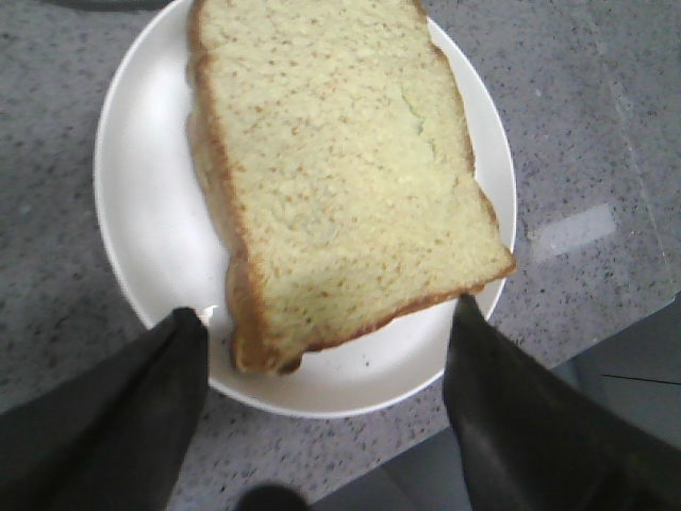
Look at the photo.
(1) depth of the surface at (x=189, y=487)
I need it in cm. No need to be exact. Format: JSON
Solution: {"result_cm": 19}
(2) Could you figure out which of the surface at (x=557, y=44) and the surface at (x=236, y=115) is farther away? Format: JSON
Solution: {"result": "surface at (x=557, y=44)"}
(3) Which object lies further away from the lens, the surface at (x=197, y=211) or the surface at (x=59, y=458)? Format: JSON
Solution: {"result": "surface at (x=197, y=211)"}
